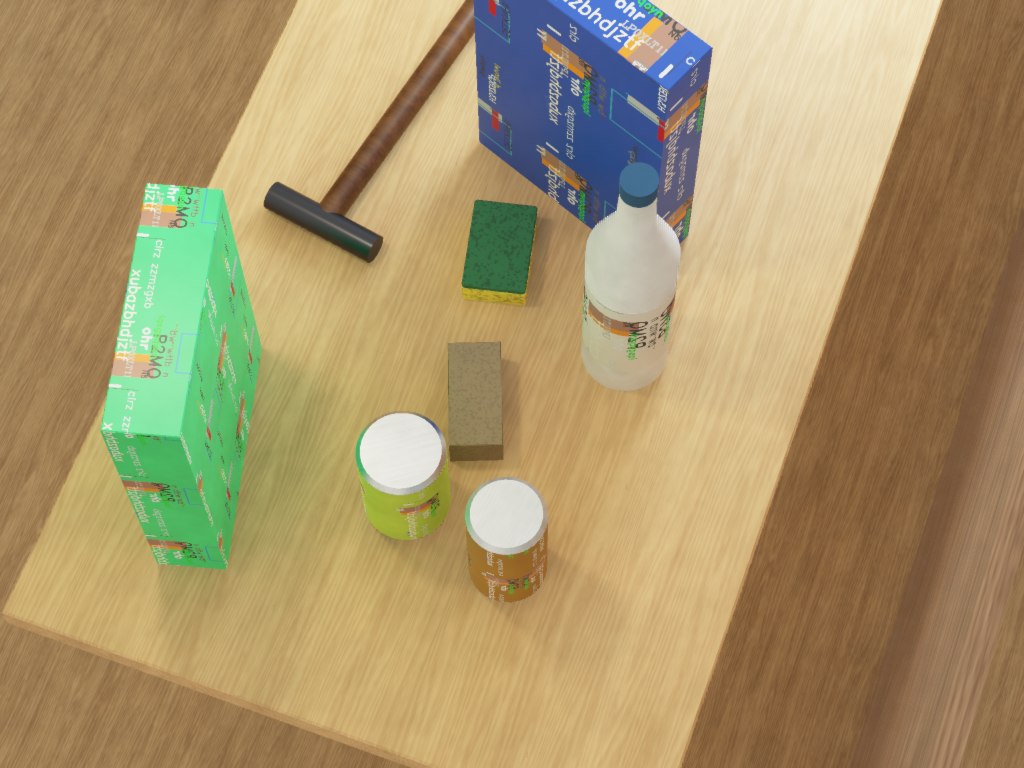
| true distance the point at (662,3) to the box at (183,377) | 0.7 meters |
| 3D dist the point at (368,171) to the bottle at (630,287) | 0.3 meters |
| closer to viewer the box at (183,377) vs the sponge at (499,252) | The box |
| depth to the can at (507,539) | 1.8 meters |
